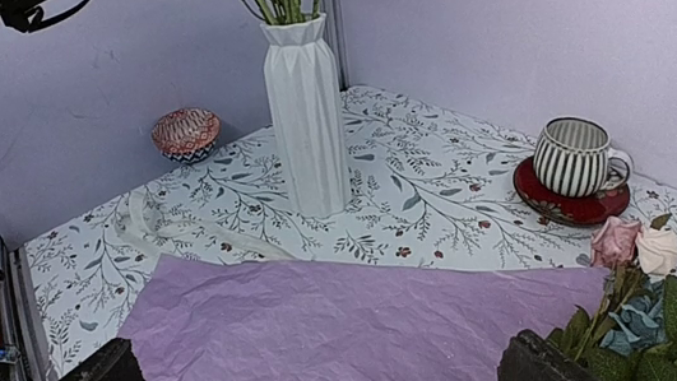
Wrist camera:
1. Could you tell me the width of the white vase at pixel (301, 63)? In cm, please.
7.6 cm
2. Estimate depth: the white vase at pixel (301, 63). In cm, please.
44.2 cm
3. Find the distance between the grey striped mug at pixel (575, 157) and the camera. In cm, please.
43.3 cm
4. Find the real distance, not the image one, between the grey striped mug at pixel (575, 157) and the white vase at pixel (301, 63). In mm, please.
325 mm
